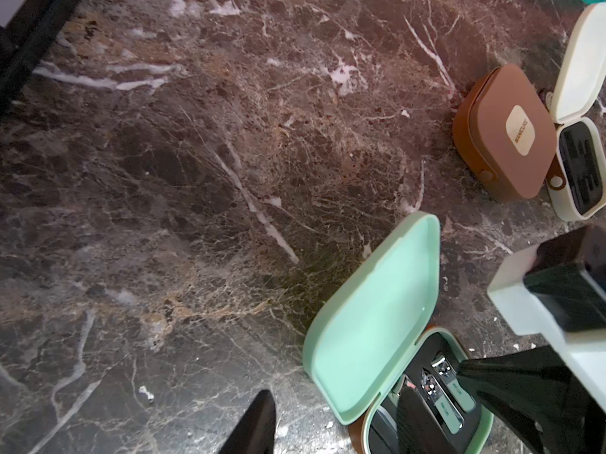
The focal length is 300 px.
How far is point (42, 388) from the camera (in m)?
0.14
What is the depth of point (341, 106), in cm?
23.5
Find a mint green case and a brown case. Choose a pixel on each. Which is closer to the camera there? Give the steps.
Mint green case: pixel (366, 334), depth: about 16.7 cm
Brown case: pixel (509, 161), depth: about 28.1 cm
Compare the depths: 16.7 < 28.1
Closer: mint green case
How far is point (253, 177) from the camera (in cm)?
19.9
